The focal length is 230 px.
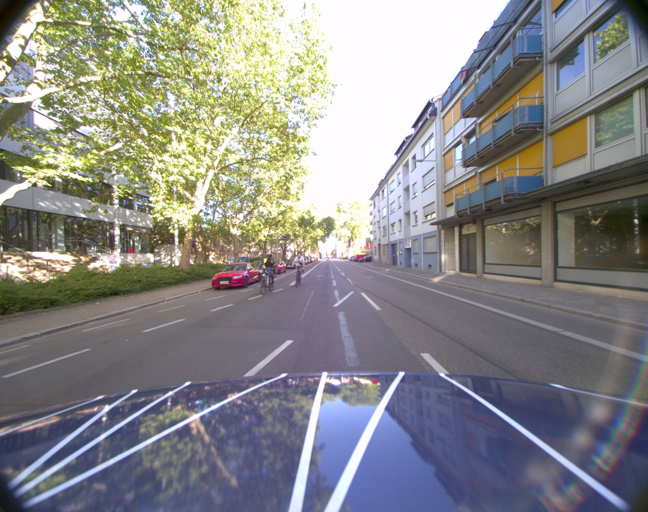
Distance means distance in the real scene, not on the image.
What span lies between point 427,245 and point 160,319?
775 inches

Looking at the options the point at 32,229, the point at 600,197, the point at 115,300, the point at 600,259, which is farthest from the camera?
the point at 32,229

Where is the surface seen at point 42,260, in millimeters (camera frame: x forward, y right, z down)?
(13359, -16591, 142)

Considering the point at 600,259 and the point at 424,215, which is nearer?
the point at 600,259

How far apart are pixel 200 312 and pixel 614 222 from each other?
69.5 feet

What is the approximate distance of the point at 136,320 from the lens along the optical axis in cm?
692

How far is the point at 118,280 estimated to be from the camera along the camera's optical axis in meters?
10.3

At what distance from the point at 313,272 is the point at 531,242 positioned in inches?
669

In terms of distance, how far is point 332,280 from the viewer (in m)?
15.8

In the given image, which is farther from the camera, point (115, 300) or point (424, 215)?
point (424, 215)

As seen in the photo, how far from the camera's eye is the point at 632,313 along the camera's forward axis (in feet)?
19.0

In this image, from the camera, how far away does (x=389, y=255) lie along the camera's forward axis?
32.4 metres

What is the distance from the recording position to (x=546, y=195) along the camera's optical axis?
318 inches

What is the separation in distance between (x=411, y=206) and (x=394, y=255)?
9.38 m

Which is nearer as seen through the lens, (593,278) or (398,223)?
(593,278)

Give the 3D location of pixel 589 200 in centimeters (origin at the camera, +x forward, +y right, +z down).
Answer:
(759, 882, -195)

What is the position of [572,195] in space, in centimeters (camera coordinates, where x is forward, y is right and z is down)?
(802, 873, -221)

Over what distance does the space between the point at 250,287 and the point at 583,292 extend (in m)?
14.4

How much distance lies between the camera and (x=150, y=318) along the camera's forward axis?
7.13m

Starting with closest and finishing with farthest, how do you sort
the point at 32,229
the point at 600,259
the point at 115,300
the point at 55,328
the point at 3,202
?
the point at 55,328
the point at 3,202
the point at 115,300
the point at 600,259
the point at 32,229

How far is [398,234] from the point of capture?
2817 centimetres

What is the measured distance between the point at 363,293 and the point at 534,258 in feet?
34.4

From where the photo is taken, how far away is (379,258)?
1577 inches
